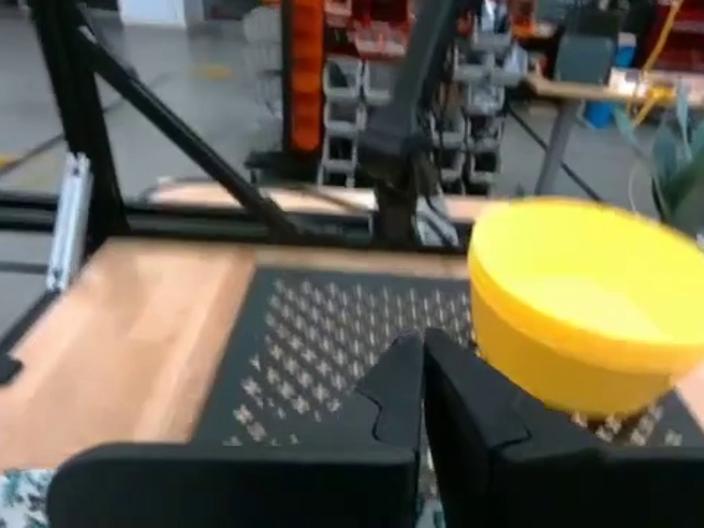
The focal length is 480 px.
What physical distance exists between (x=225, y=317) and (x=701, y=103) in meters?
2.620

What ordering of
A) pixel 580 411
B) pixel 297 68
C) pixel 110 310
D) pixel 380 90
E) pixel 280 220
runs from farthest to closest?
pixel 297 68 > pixel 380 90 > pixel 280 220 > pixel 110 310 > pixel 580 411

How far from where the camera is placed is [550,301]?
0.626 ft

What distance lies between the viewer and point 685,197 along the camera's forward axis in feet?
1.594

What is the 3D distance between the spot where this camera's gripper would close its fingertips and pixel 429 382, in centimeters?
2.0

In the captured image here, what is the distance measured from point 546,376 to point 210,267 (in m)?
0.447

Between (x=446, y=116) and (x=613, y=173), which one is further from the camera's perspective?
(x=613, y=173)

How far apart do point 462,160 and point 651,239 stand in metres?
2.413

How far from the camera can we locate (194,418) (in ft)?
1.266

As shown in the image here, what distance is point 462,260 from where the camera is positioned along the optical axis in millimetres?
613

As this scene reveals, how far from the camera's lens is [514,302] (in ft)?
0.637

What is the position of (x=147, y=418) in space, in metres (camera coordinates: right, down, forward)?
(-0.164, 0.125, 0.384)

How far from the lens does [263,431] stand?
37.4 cm

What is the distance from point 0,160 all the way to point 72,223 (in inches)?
97.78

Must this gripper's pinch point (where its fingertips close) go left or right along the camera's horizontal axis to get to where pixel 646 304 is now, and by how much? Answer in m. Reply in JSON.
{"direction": "right", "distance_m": 0.110}

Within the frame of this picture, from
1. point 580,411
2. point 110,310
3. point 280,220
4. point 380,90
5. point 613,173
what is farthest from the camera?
point 613,173

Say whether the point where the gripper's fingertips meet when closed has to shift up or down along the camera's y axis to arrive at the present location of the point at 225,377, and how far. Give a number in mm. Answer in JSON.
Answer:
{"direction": "down", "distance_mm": 81}

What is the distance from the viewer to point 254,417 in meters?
0.385

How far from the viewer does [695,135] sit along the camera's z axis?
464 mm

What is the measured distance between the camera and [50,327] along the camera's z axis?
0.465 metres

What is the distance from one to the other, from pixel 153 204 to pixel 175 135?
13.6cm

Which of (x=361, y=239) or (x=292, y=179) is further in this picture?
(x=292, y=179)

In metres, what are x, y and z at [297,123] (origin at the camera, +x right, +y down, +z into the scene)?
(-0.284, -0.731, 2.487)

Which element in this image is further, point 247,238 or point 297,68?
point 297,68

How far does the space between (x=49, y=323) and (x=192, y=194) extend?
0.905ft

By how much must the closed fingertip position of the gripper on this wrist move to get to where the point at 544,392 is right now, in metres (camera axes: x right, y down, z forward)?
(0.072, 0.038, 0.099)

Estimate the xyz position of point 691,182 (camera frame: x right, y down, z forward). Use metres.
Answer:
(0.353, -0.085, 0.473)
